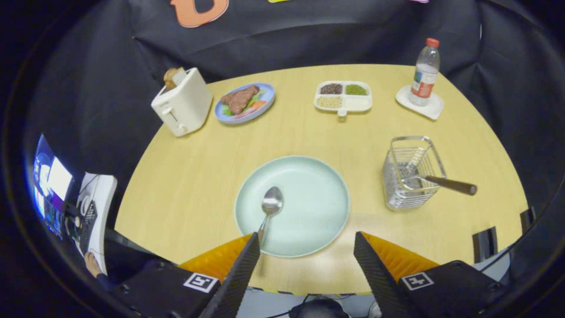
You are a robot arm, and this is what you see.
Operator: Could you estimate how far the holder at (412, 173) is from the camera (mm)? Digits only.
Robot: 281
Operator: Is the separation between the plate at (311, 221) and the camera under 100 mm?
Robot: nope
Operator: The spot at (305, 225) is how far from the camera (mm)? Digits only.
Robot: 292
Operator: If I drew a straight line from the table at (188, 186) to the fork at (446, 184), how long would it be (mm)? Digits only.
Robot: 503
